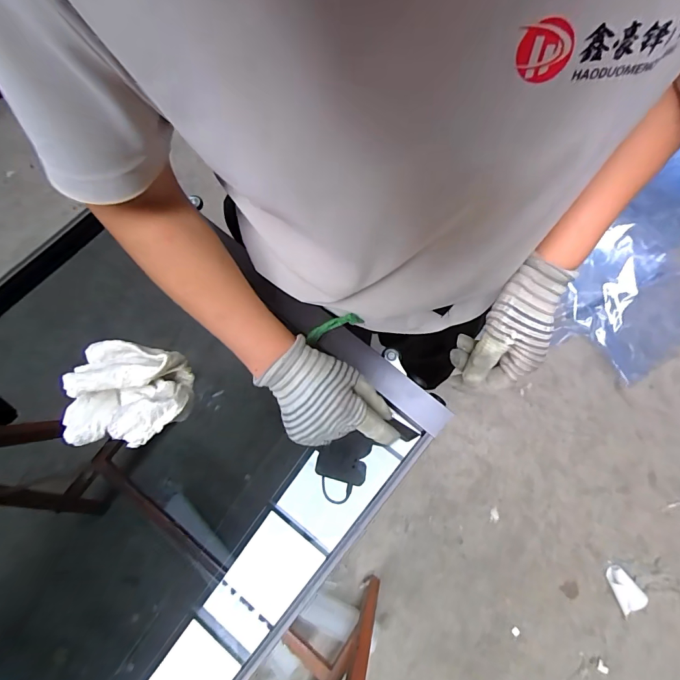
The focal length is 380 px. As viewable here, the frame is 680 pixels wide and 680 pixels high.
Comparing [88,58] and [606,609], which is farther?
[606,609]

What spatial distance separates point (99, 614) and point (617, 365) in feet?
6.07

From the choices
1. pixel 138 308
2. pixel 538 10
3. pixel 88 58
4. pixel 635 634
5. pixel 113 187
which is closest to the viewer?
pixel 538 10

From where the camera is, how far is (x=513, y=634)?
3.537ft

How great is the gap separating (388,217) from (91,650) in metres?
1.56

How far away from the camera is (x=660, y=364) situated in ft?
4.22

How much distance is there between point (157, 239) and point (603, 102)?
301 millimetres

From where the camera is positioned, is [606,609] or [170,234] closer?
[170,234]

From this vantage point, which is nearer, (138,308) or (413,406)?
(413,406)

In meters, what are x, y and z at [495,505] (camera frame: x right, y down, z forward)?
(0.487, 0.518, 1.192)

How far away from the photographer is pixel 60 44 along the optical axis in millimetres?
194

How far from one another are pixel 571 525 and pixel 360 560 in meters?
0.65

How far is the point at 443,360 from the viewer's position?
746 mm

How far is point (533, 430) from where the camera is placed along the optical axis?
1247 millimetres

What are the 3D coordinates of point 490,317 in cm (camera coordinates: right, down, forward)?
(13.4, -2.0, 34.0)

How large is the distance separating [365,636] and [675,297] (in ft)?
4.82

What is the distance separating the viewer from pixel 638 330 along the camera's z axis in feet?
4.39

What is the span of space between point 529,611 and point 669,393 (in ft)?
2.74

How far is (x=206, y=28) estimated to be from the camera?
0.17 metres

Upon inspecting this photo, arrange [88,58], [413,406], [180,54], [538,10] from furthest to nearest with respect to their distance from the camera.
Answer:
[413,406] → [88,58] → [180,54] → [538,10]

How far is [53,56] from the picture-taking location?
0.20 metres

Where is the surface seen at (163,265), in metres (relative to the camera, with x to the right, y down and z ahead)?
(-0.146, -0.061, 0.317)

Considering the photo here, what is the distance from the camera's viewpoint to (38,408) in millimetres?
1389
